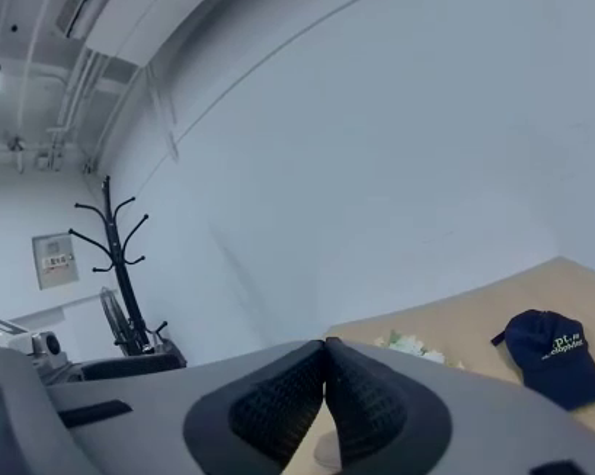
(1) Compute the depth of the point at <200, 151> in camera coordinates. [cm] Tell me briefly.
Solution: About 142.2 cm.
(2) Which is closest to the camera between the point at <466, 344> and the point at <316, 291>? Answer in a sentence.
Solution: The nearer one is the point at <466, 344>.
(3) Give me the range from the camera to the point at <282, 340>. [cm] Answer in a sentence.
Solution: That's 124.5 cm.
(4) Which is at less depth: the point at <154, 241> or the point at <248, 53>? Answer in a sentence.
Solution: The point at <248, 53> is in front.
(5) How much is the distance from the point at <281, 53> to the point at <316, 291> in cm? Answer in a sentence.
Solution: My estimate is 132.1 cm.
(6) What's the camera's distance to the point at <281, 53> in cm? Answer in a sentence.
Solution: That's 103.1 cm.
